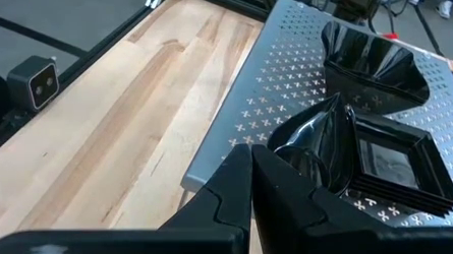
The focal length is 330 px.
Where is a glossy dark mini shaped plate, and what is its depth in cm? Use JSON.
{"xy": [374, 73], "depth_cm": 28.2}
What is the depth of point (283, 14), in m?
0.389
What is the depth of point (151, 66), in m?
0.503
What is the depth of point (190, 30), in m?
0.608
